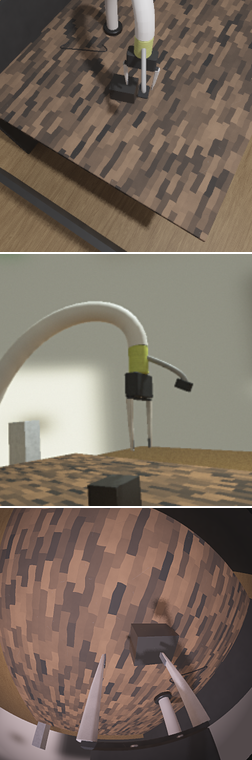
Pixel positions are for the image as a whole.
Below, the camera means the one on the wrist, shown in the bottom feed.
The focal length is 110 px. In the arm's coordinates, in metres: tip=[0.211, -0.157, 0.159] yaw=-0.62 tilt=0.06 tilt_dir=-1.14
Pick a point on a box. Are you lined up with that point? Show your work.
Box: pixel (151, 643)
Spot straight below the gripper: (123, 622)
Error right in the picture ≈ 0.052 m
Error up in the picture ≈ -0.017 m
Picture right, in the arm's axes = (cos(yaw), sin(yaw)) = (cos(-0.62), sin(-0.62)) = (0.814, -0.581)
Picture up, in the arm's axes = (-sin(yaw), cos(yaw)) = (0.581, 0.814)
Move = error right · picture right + error up · picture up = 0.052 · (0.814, -0.581) + (-0.017) · (0.581, 0.814) = (0.032, -0.044) m
Target = tip + move = (0.211, -0.157) + (0.032, -0.044) = (0.243, -0.201) m
Distance to move = √(0.032² + (-0.044)²) = 0.054 m
Lined up (within 0.02 m)? 0.054 ≥ 0.02, so no
